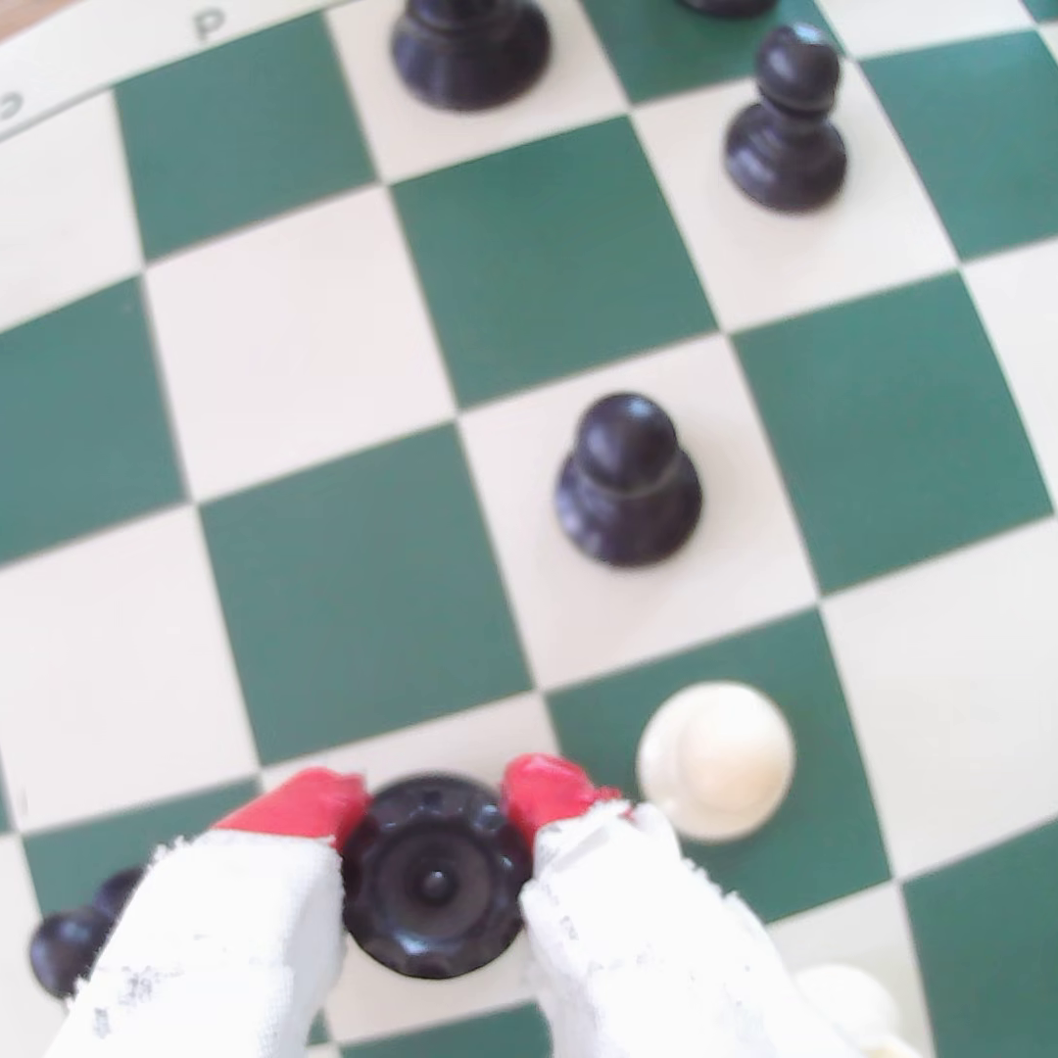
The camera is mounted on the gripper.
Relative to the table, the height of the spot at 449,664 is 0 centimetres.
